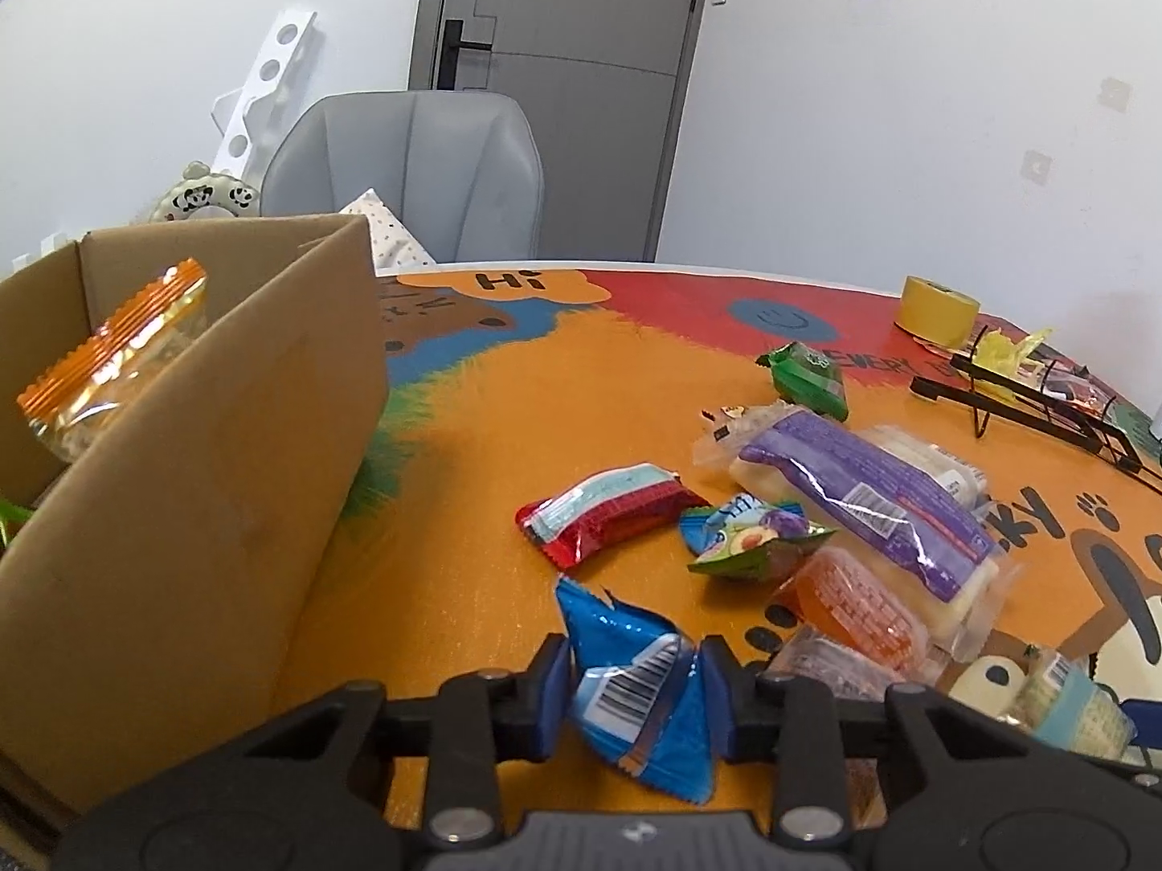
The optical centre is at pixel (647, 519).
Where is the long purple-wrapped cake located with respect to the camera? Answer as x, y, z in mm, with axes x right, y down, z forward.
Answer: (86, 1, 212)
